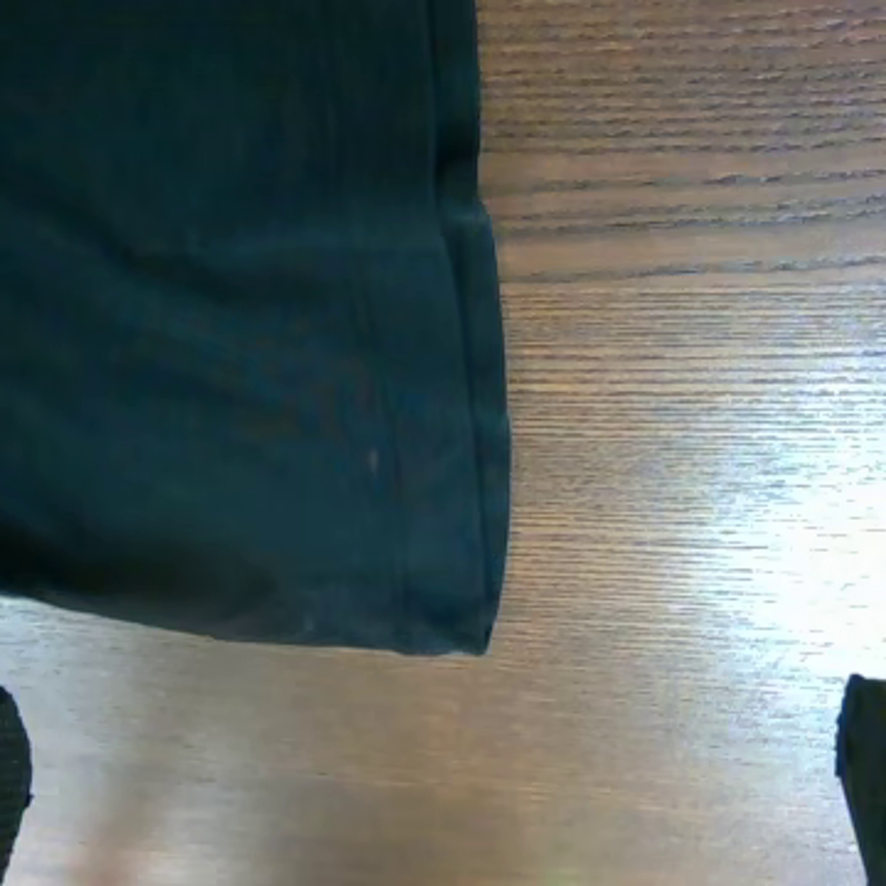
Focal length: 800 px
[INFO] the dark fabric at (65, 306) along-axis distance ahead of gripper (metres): 0.13
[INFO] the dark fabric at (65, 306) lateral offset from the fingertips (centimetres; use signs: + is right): -9
